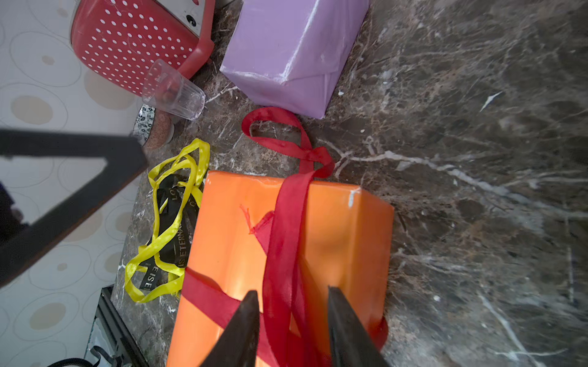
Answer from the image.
camera range to the red ribbon at (285, 241): 11.4 cm
the lilac box at (293, 47) ↔ the black lettered ribbon at (177, 238) distance: 34.5 cm
the black lettered ribbon at (177, 238) distance to camera: 36.9 cm
